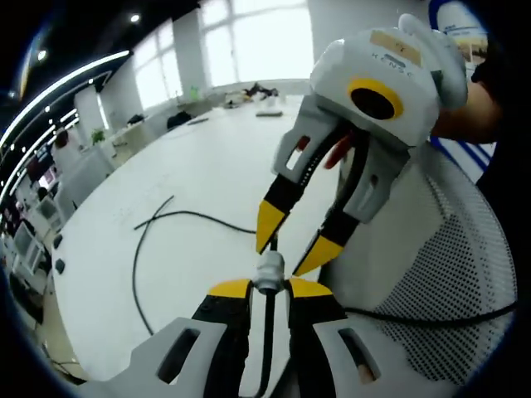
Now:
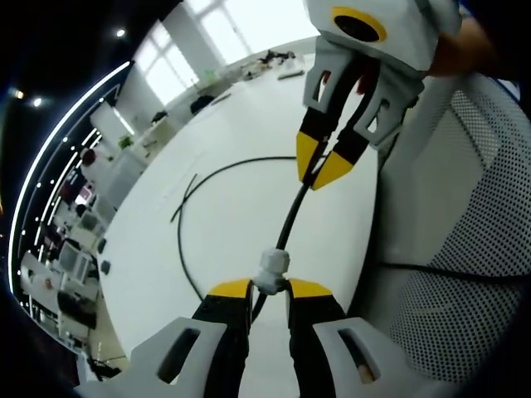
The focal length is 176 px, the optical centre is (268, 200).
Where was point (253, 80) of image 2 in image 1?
[232, 110]
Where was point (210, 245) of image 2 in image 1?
[164, 273]
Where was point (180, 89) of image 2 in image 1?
[163, 97]
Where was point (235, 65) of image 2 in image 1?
[220, 88]
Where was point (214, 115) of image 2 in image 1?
[187, 137]
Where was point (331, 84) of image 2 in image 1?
moved
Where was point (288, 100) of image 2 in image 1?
[260, 142]
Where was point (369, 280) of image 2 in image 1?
hidden
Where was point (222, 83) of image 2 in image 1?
[203, 104]
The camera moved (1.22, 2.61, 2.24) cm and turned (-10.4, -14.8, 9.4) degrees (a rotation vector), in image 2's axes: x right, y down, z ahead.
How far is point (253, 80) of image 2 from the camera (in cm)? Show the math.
Same point in image 1: (232, 110)
Lens distortion: too large to triangulate
Depth ≈ 116.5 cm
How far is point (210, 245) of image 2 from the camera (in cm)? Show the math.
Same point in image 1: (164, 273)
Lens distortion: too large to triangulate
Depth ≈ 32.7 cm
